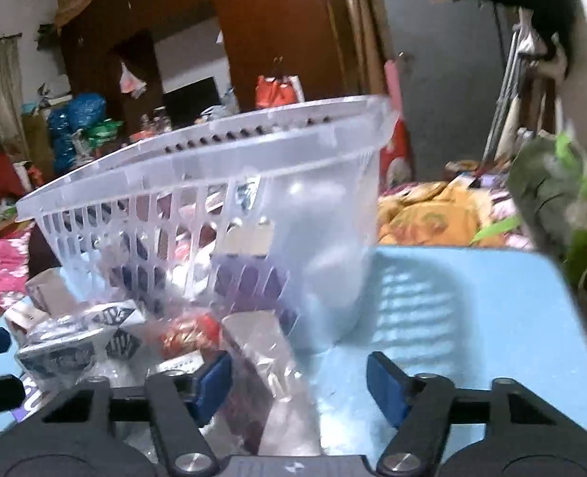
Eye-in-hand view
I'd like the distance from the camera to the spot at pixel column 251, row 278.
Roughly 18.0 cm.
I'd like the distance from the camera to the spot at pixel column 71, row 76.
Roughly 284.7 cm.
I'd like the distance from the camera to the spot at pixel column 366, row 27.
Roughly 215.1 cm.
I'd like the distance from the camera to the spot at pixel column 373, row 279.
Roughly 25.8 cm.
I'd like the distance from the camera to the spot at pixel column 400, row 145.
Roughly 230.6 cm.
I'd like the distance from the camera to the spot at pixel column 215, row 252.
Roughly 18.0 cm.
